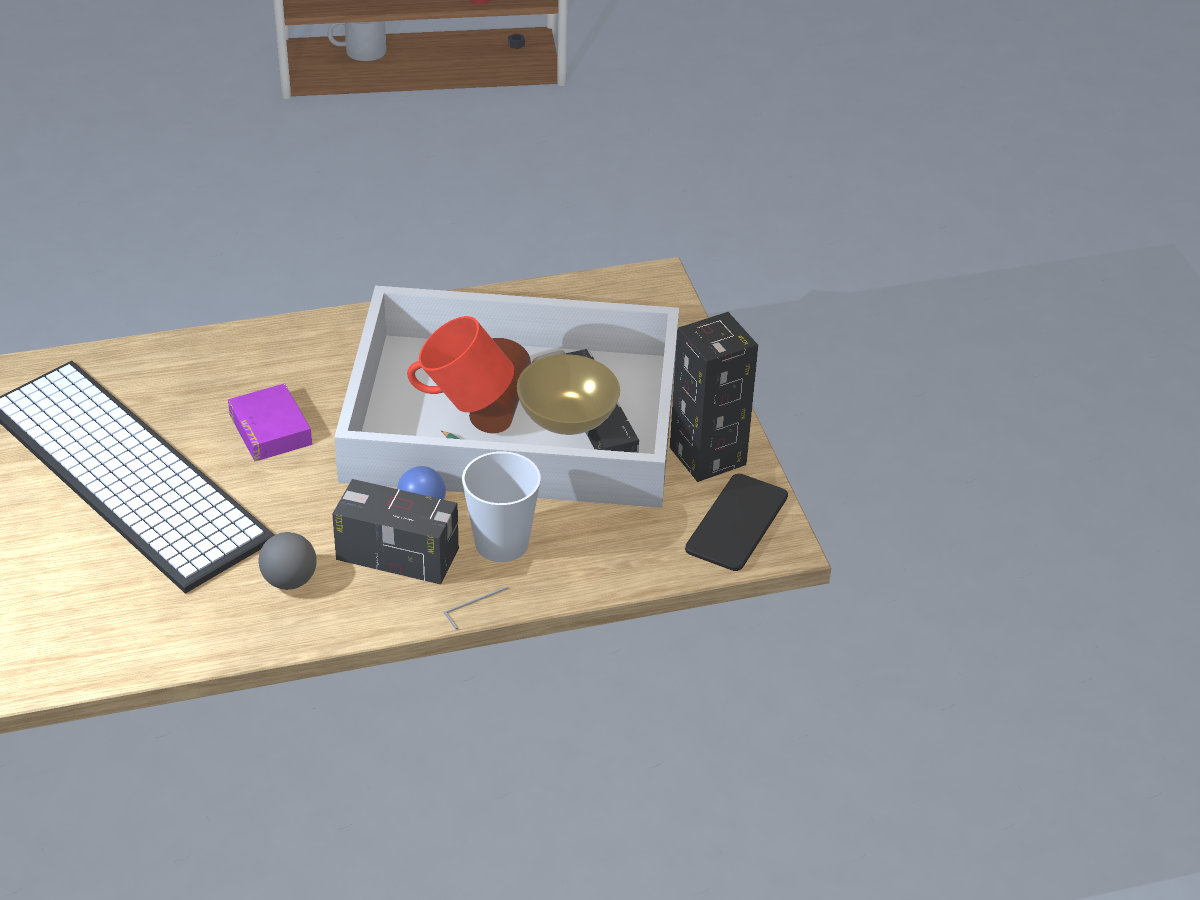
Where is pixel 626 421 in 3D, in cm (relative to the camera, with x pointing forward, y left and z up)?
(260.1, -3.3, 3.6)

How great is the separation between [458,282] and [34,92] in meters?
1.085

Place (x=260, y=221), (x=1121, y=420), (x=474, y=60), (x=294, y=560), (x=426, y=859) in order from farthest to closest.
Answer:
(x=474, y=60) → (x=260, y=221) → (x=1121, y=420) → (x=426, y=859) → (x=294, y=560)

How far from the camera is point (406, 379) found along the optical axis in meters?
2.706

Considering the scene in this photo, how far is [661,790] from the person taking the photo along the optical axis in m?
2.979

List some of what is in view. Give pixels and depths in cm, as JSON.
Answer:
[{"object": "mug", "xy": [463, 365], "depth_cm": 251.9}, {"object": "bowl", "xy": [568, 393], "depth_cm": 262.5}]

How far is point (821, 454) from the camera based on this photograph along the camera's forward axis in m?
3.517

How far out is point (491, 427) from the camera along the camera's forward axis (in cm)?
260.8

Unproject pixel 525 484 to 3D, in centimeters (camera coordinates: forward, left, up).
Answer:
(246.3, 8.8, -4.1)

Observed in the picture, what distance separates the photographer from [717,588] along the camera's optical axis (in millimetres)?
2448

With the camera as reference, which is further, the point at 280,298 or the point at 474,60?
the point at 474,60

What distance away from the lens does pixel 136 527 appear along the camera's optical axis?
2.472 metres

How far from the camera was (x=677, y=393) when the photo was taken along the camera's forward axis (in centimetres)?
255.1

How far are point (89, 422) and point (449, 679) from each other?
76.1 centimetres

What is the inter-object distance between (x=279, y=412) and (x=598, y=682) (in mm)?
763

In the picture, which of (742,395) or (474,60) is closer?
(742,395)

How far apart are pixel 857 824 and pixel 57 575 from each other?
1.184 metres

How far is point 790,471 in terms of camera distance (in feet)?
11.430
